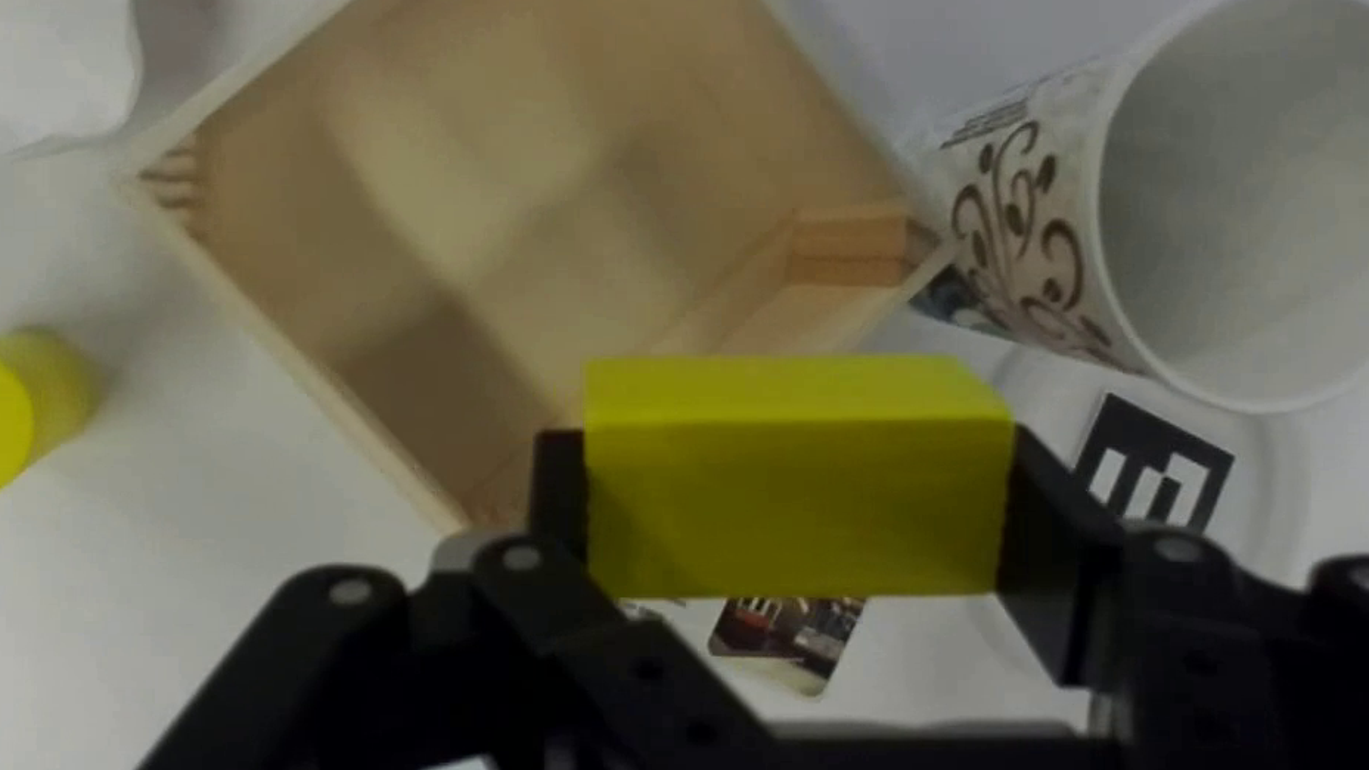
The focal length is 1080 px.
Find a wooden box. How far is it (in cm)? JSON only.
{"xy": [550, 173], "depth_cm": 28.2}
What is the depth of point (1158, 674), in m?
0.095
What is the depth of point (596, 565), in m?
0.150
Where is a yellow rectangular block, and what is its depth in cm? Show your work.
Pixel: (798, 475)
Edges: (589, 477), (1007, 474)
Size in the image = √((1007 − 589)² + (477 − 474)²) = 418 px
True size ≈ 5.9 cm
Distance from the camera = focal length × true size / size in the image = 1080 × 5.9 / 418 = 15.2 cm
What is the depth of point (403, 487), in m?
0.221
